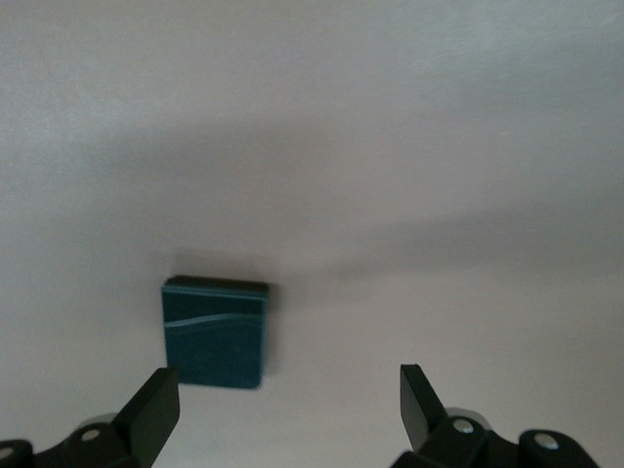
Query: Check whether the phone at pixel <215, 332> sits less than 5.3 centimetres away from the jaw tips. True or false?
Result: False
